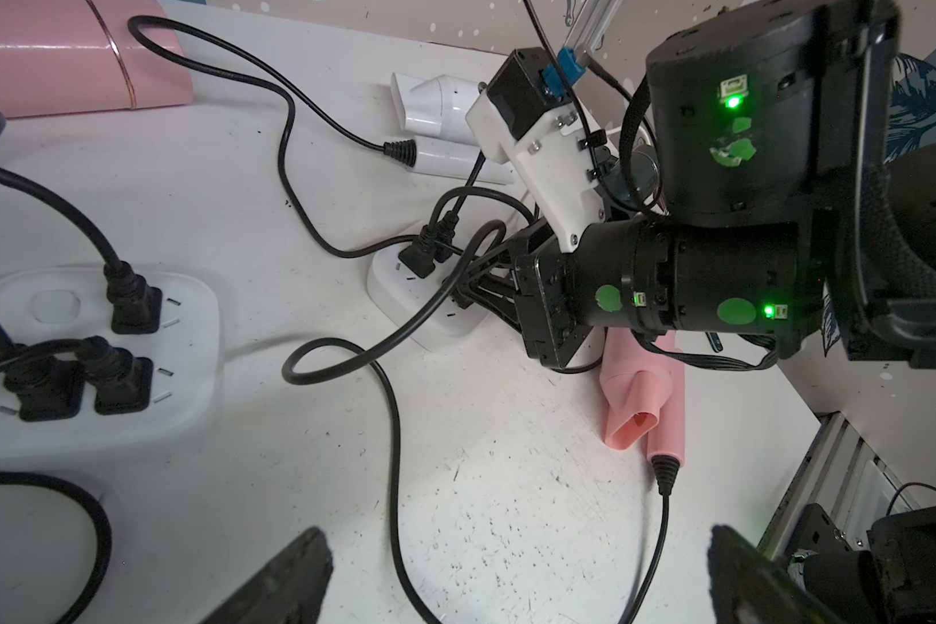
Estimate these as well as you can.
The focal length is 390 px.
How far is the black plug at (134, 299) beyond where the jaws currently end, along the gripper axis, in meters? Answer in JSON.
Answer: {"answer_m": 0.118}
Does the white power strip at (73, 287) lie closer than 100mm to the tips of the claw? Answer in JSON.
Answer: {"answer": false}
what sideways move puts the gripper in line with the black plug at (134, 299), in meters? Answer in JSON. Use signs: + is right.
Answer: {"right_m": -0.193}
